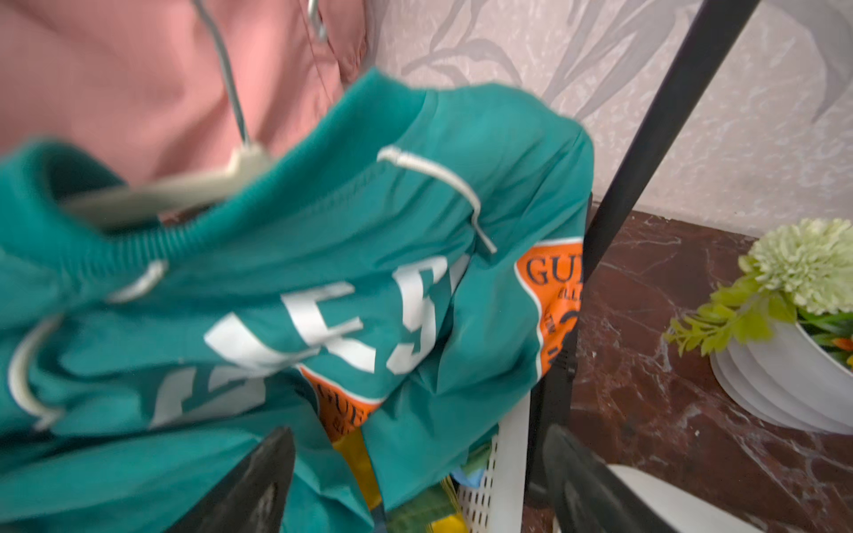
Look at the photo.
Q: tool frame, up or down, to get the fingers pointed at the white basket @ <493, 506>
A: To aim directly at the white basket @ <493, 506>, the end effector must shift, in its own frame, down.
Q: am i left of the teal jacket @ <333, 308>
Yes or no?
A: no
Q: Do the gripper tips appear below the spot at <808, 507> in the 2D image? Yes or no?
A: No.
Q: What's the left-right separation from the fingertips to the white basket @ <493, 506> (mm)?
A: It comes to 48 millimeters to the right.
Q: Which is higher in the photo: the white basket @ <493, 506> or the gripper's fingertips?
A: In the photo, the gripper's fingertips appear higher than the white basket @ <493, 506>.
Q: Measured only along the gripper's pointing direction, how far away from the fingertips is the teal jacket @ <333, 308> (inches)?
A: Around 2.2 inches to go.
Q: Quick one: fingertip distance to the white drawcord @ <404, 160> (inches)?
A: 4.0 inches in a straight line.
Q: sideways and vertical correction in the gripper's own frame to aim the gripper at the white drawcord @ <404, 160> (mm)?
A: It's 7 millimeters to the left and 69 millimeters up.
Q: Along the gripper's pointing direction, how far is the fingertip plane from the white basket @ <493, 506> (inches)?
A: Close to 1.8 inches.
